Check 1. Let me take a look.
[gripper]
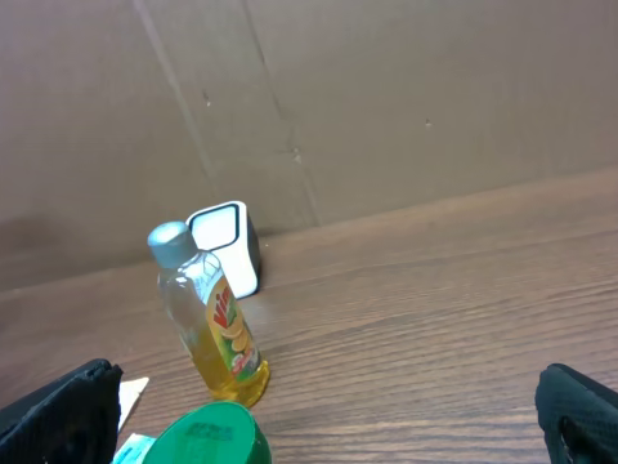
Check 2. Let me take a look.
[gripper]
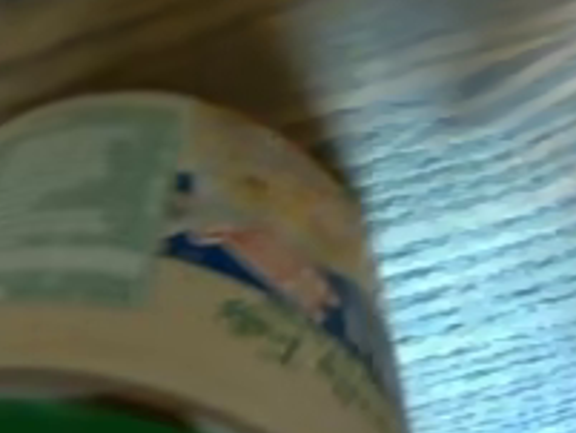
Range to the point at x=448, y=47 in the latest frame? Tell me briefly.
It's about 4.8 inches away.

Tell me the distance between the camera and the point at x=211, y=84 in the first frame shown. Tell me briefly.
23.3 inches or so.

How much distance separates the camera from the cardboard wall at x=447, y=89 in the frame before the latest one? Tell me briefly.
Maybe 21.0 inches.

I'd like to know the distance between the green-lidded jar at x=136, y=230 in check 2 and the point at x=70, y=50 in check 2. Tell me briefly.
The distance is about 1.7 inches.

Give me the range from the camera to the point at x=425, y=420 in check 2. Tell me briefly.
Roughly 6.0 inches from the viewpoint.

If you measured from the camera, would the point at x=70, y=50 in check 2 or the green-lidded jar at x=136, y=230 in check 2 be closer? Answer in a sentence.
It looks like the green-lidded jar at x=136, y=230 in check 2 is nearer.

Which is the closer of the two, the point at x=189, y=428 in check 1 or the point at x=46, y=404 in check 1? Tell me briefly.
The point at x=46, y=404 in check 1, it seems.

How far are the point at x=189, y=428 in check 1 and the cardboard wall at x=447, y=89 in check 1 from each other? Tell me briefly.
About 19.1 inches apart.

